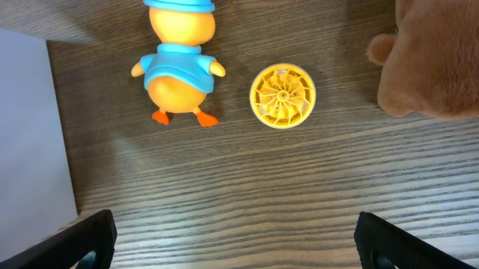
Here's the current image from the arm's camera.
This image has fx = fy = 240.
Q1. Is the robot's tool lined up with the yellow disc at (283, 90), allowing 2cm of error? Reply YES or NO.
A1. NO

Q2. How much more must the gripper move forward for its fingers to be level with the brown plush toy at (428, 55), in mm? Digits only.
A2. 79

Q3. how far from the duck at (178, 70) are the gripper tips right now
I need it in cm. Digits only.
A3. 13

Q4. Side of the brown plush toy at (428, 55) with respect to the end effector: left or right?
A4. right

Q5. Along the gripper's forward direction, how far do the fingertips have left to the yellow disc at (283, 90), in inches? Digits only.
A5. 5

